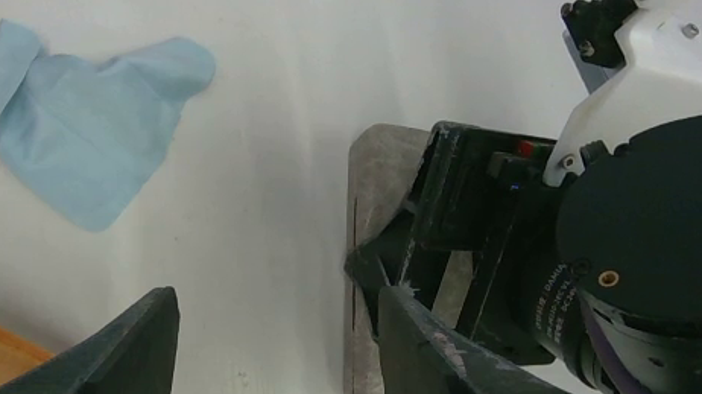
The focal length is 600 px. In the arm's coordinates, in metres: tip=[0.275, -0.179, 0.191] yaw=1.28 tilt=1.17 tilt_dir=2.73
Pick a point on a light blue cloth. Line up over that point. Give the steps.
Light blue cloth: at (84, 130)
Spot straight below the gripper: (184, 349)
Offset right in the image ~ -0.059 m
Offset up in the image ~ 0.113 m
Image right, in the arm's axes = (cos(yaw), sin(yaw)) = (cos(1.28), sin(1.28)) = (0.287, 0.958)
Image up, in the arm's axes = (-sin(yaw), cos(yaw)) = (-0.958, 0.287)
Move = offset right * image right + offset up * image up = -0.059 * (0.287, 0.958) + 0.113 * (-0.958, 0.287) = (-0.125, -0.024) m
Goal = tip + move = (0.275, -0.179) + (-0.125, -0.024) = (0.150, -0.203) m
Length of the move = sqrt((-0.125)**2 + (-0.024)**2) = 0.127 m
Lined up already (within 0.02 m)? 0.127 >= 0.02, so no
